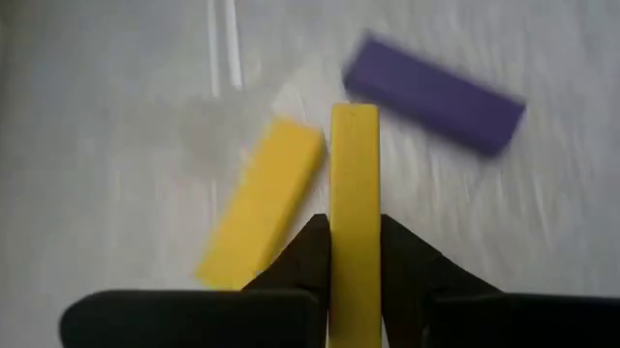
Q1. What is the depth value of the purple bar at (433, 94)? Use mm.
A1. 133

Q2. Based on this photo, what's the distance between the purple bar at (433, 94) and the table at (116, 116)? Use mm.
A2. 152

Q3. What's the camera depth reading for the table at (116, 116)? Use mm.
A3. 156

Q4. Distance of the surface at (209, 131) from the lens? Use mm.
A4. 148

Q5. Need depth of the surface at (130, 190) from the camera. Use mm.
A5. 144

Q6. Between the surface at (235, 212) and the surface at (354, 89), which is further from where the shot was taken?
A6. surface at (354, 89)

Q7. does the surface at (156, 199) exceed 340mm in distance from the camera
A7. No

